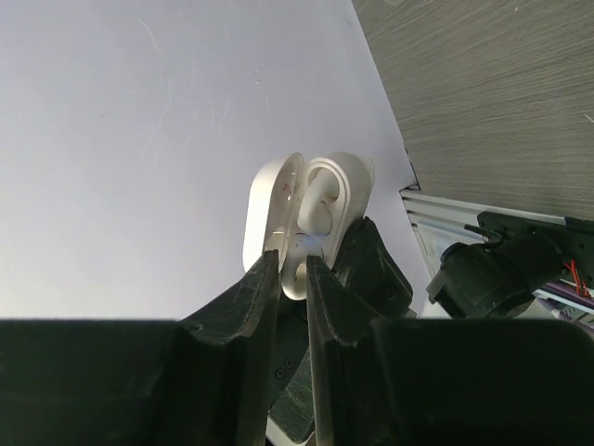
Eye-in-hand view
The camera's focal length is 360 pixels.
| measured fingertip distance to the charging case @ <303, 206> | 2.6 centimeters. |
